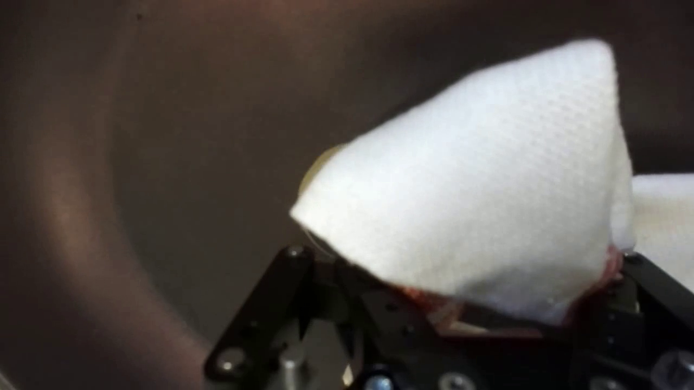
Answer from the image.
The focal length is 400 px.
Input: what is distance between the surface at <448, 194> and the surface at <561, 146>
Output: The straight-line distance between the surface at <448, 194> and the surface at <561, 146> is 1.2 inches.
Input: From the camera, how far is the surface at <312, 29>?
Output: The surface at <312, 29> sits 5.7 inches from the camera.
Input: I'd like the distance from the camera to the surface at <393, 368>.
Output: From the lens, the surface at <393, 368> is about 3.3 inches away.
